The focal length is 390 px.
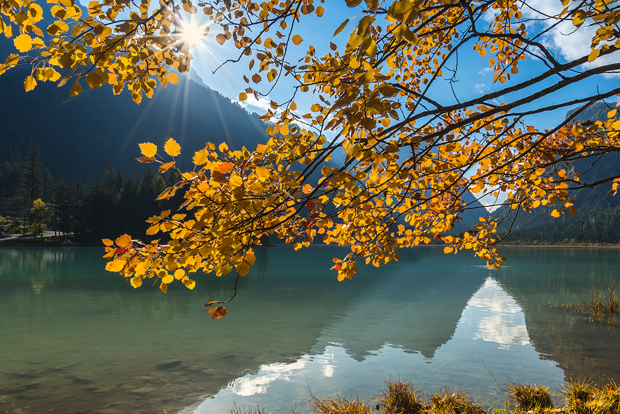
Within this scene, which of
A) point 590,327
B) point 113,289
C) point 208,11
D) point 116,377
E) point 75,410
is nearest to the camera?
point 208,11

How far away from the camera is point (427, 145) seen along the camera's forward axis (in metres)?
3.04

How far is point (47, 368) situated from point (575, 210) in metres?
12.7

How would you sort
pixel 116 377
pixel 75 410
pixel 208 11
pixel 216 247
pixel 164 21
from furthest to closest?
pixel 116 377 → pixel 75 410 → pixel 208 11 → pixel 164 21 → pixel 216 247

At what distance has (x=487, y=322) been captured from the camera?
656 inches

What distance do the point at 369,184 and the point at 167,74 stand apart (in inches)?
77.3

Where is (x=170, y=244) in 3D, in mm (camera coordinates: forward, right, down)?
(2255, -784, 223)

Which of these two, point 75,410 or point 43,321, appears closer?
point 75,410

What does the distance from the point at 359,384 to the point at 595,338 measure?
1062cm

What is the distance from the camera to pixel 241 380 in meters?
9.60

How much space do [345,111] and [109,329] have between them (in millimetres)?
16469

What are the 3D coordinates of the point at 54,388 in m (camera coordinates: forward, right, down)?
(9.09, -5.92, 4.24)

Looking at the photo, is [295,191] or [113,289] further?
[113,289]

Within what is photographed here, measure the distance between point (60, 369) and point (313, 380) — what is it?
270 inches

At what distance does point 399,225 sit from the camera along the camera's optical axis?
4272 mm

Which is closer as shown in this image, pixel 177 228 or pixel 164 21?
pixel 177 228

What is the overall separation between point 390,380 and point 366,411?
363 cm

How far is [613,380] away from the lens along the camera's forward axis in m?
9.22

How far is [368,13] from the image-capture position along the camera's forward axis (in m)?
2.25

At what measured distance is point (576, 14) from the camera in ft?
7.92

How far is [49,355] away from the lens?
11.9 meters

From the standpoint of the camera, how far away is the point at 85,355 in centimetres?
1188

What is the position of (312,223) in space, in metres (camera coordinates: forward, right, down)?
(3.06, 0.03, 0.14)
